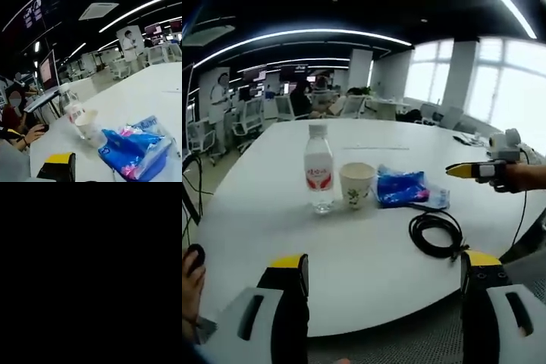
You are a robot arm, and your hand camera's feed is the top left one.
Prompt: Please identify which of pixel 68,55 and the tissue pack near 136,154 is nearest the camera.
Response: The tissue pack near 136,154

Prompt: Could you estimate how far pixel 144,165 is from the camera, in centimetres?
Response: Around 14.4 cm

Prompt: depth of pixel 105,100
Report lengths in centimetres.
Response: Around 61.6 cm

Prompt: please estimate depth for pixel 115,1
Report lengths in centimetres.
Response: Around 263.8 cm

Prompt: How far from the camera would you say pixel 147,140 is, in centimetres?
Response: Around 16.7 cm

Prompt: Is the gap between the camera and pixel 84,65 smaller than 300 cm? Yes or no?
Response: No

